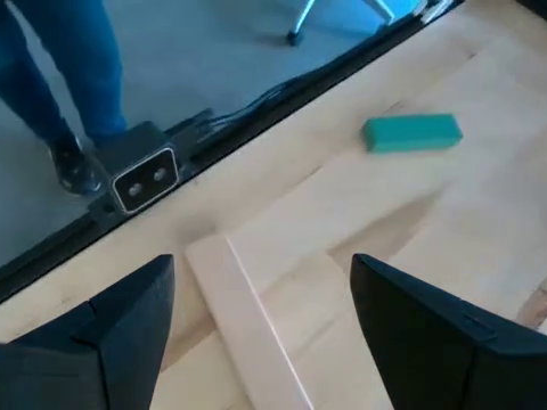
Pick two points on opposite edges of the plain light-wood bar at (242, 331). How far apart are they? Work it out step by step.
Real size ≈ 3.1 cm
Opposite edges: (223, 341), (269, 318)
Size in the image = sqrt((269 - 223)^2 + (341 - 318)^2) = 51 px
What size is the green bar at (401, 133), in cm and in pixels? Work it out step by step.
Real size ≈ 7.7 cm
Opposite edges: (362, 136), (459, 129)
Size in the image = sqrt((459 - 362)^2 + (136 - 129)^2) = 97 px
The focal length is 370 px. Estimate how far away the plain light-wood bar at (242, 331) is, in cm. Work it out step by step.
Depth = focal length * real size / size in the image = 370 * 3.1 / 51 = 22.5 cm
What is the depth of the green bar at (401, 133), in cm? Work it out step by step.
Depth = focal length * real size / size in the image = 370 * 7.7 / 97 = 29.4 cm
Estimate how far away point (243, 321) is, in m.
0.222
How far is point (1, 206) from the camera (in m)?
1.120
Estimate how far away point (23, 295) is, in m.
0.232
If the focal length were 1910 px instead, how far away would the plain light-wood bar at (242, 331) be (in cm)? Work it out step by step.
Depth = focal length * real size / size in the image = 1910 * 3.1 / 51 = 116.1 cm
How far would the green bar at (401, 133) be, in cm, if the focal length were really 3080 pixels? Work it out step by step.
Depth = focal length * real size / size in the image = 3080 * 7.7 / 97 = 244.5 cm
